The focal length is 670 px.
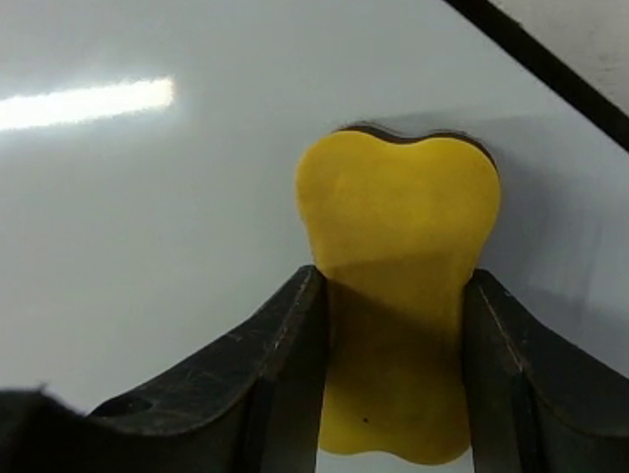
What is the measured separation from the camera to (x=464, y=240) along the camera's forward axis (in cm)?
12.6

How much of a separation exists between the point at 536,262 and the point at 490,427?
51 mm

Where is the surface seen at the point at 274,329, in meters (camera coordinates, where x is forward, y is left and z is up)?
(0.106, 0.006, -0.014)

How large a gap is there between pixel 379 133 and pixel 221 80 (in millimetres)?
37

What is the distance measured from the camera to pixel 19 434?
3.8 cm

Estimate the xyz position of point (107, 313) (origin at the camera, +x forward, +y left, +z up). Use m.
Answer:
(0.171, 0.049, -0.018)

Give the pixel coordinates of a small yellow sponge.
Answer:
(396, 244)

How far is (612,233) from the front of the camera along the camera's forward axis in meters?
0.135

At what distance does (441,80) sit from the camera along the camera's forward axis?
0.133 metres

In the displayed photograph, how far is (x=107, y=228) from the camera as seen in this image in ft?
0.534

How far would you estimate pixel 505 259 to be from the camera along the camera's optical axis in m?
0.142

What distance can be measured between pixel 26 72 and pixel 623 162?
0.130m

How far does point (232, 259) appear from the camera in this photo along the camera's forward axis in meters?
0.157

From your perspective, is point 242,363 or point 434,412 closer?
point 242,363

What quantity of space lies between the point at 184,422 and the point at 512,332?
5.3 cm

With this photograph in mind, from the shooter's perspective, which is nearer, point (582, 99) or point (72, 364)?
point (582, 99)

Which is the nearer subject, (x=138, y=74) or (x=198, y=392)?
(x=198, y=392)

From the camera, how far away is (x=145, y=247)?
162 mm
